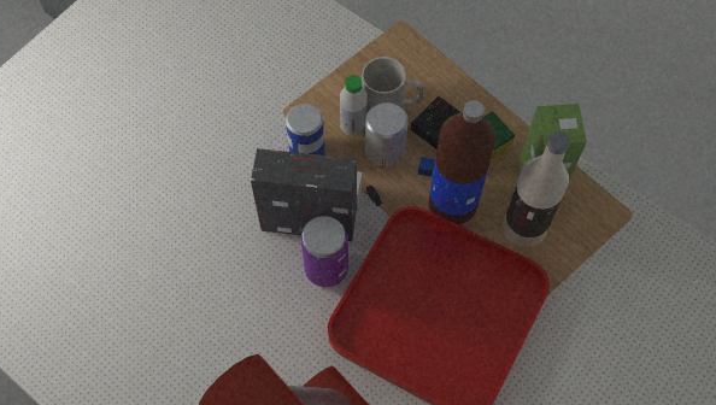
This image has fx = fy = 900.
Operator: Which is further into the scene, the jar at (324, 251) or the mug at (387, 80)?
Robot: mug
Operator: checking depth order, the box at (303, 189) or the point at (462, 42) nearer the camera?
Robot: box at (303, 189)
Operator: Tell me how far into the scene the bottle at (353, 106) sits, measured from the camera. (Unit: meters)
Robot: 1.62
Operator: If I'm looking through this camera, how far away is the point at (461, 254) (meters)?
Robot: 1.60
